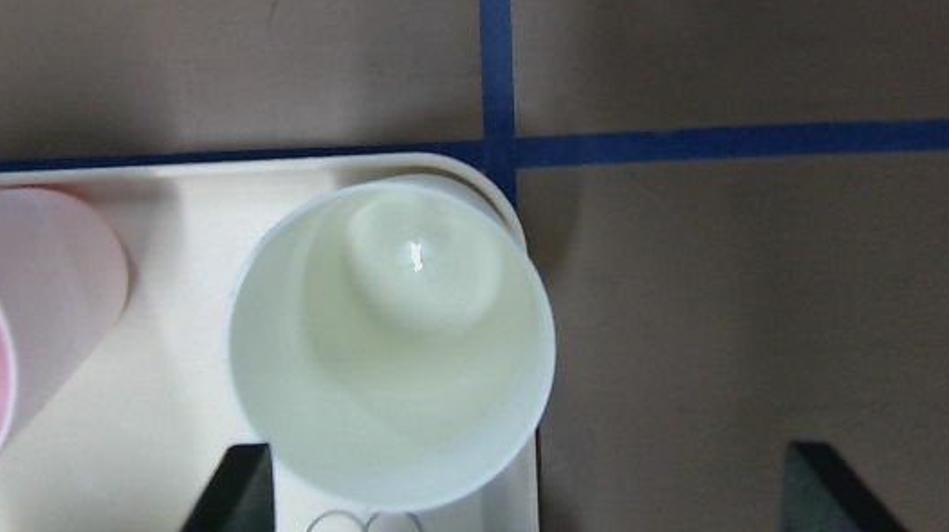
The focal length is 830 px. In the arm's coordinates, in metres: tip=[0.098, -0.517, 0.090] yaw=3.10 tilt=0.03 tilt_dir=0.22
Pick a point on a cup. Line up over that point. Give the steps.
Cup: pixel (392, 332)
Going straight down, the gripper lands at: (523, 311)
Offset right in the picture ≈ -0.039 m
Offset up in the picture ≈ -0.003 m
Picture right, in the arm's axes = (cos(yaw), sin(yaw)) = (cos(3.10), sin(3.10)) = (-0.999, 0.042)
Picture up, in the arm's axes = (-sin(yaw), cos(yaw)) = (-0.042, -0.999)
Move = offset right × picture right + offset up × picture up = -0.039 × (-0.999, 0.042) + (-0.003) × (-0.042, -0.999) = (0.039, 0.001) m
Goal = tip + move = (0.098, -0.517) + (0.039, 0.001) = (0.137, -0.516) m
Distance to move = √(0.039² + 0.001²) = 0.039 m
Already lined up (within 0.02 m)? 0.039 ≥ 0.02, so no
